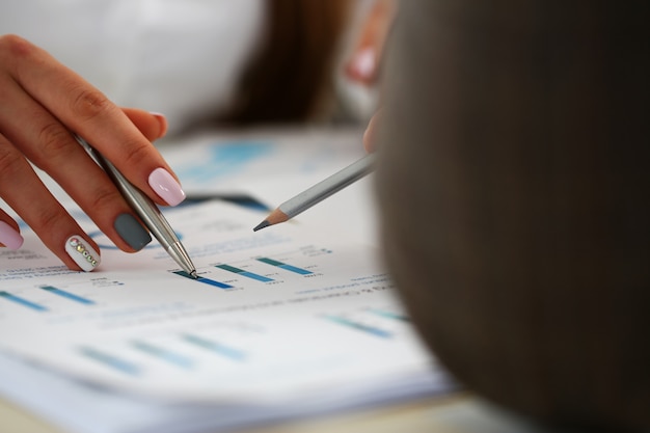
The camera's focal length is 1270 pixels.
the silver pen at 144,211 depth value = 516mm.
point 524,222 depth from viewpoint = 328mm.
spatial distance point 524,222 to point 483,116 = 29mm.
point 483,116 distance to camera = 329mm.
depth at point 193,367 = 379mm.
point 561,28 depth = 322mm.
